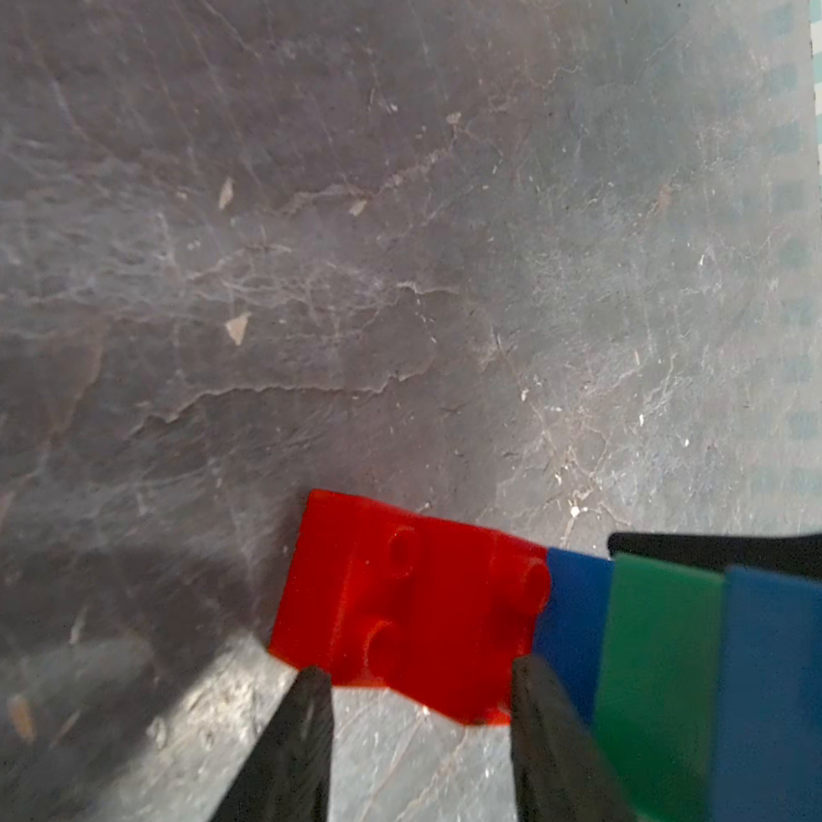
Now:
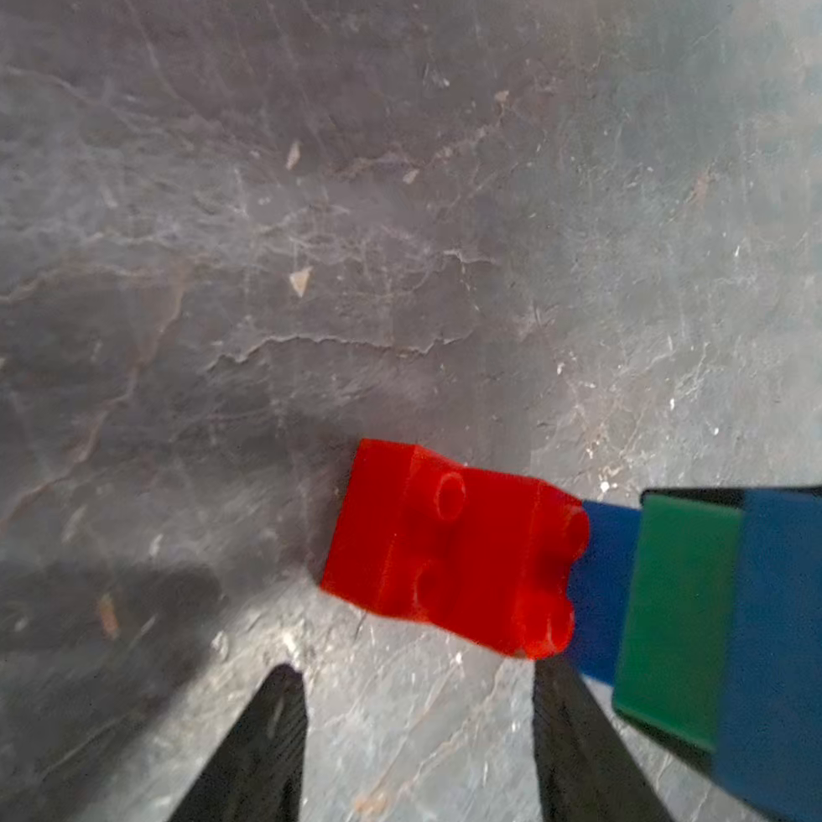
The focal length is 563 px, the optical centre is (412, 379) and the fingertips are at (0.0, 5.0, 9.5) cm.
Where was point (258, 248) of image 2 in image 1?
[188, 296]
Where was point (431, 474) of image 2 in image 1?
[382, 527]
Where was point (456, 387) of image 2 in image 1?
[414, 425]
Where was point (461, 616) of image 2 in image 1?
[419, 681]
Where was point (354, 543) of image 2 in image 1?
[303, 605]
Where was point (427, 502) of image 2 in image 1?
[377, 559]
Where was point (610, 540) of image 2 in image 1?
[576, 592]
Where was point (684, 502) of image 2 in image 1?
[659, 563]
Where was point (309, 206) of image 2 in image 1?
[246, 247]
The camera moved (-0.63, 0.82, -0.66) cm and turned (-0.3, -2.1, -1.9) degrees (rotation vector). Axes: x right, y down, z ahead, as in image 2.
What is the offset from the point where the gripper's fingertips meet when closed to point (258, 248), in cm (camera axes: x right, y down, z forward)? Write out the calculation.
Match in image 1: (188, 296)
Lens distortion: small
Corrected for the turn = (188, 296) rotated by (0.3, 2.1, 1.9) degrees = (214, 287)
Parallax in x = 214 - 258 = -44 px
Pixels from centre = 214 - 412 = -198 px
Depth = (focal length * move right - pixels from centre * move ahead) / parallax = (563 * (-0.63) - (-198) * (-0.66)) / (-44) = (-354.69 - 130.68) / (-44) = -485.37 / (-44) = 11.0 cm
Right of the camera: about -3.0 cm
Down from the camera: about -2.4 cm
From the fingertips = (right, down, depth) - fingertips = (-3.0, -2.4, 11.0) - (0.0, 5.0, 9.5) = (-3.0, -7.4, 1.5) cm
Between the fingers? no
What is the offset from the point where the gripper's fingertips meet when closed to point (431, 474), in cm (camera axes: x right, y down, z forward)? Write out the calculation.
Match in image 1: (382, 527)
Lens distortion: small
Corrected for the turn = (382, 527) rotated by (0.3, 2.1, 1.9) degrees = (398, 523)
Parallax in y = 523 - 474 = 49 px
Pixels from centre = 523 - 379 = 144 px
Depth = (focal length * move down - pixels from centre * move ahead) / parallax = (563 * 0.82 - 144 * (-0.66)) / 49 = (461.66 - (-95.04)) / 49 = 556.7 / 49 = 11.4 cm
Right of the camera = (x - centre x) * depth / focal length = (431 - 412) * 11.4 / 563 = 0.4 cm
Down from the camera = (y - centre y) * depth / focal length = (474 - 379) * 11.4 / 563 = 1.9 cm
From the fingertips = (right, down, depth) - fingertips = (0.4, 1.9, 11.4) - (0.0, 5.0, 9.5) = (0.4, -3.1, 1.9) cm
Between the fingers? no
